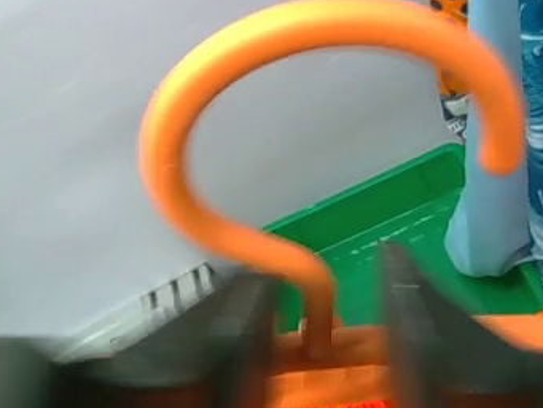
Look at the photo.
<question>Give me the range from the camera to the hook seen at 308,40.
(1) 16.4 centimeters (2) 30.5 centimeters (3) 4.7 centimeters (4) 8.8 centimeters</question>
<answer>(4)</answer>
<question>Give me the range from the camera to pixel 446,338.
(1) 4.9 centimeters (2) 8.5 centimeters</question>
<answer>(2)</answer>
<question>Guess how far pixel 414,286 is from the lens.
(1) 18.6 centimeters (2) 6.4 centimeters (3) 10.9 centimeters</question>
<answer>(3)</answer>
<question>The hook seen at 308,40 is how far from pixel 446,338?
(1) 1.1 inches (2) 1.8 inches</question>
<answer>(2)</answer>
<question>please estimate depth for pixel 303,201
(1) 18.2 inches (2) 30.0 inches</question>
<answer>(2)</answer>
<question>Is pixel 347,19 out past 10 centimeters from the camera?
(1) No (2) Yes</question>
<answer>(1)</answer>
